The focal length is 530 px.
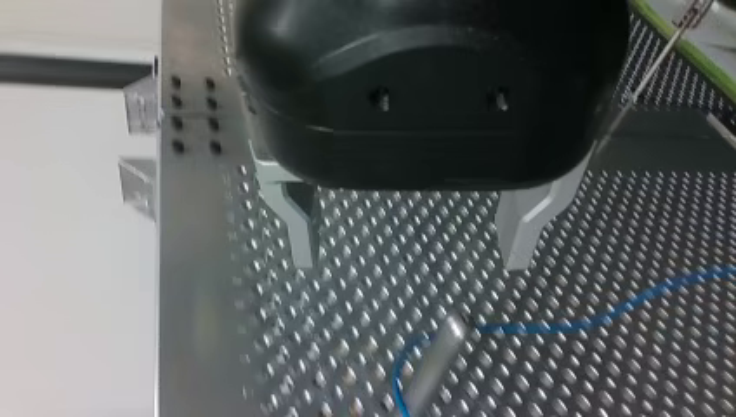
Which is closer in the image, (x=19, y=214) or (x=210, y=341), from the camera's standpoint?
(x=210, y=341)

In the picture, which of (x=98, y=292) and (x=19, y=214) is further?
(x=19, y=214)

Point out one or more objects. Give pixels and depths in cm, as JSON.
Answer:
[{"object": "upright post", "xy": [434, 360], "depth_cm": 20.4}]

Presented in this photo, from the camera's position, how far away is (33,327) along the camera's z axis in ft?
1.110

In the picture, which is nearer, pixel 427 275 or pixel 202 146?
pixel 427 275

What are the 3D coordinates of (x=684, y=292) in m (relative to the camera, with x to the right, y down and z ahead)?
(0.276, 0.060, 0.470)

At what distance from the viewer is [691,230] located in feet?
1.762

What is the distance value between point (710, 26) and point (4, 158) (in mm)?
1184

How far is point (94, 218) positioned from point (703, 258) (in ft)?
1.787

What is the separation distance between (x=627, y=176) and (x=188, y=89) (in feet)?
1.516

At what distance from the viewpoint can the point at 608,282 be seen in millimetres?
456

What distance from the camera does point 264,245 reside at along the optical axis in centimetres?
39.4

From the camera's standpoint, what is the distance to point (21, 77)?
50.6 cm

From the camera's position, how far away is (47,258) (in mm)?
376

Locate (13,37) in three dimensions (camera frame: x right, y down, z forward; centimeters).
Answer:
(-36.8, -19.1, 53.5)

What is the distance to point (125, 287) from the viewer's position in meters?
0.372

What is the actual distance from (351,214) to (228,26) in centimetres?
29.4

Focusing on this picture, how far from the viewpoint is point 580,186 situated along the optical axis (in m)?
0.542
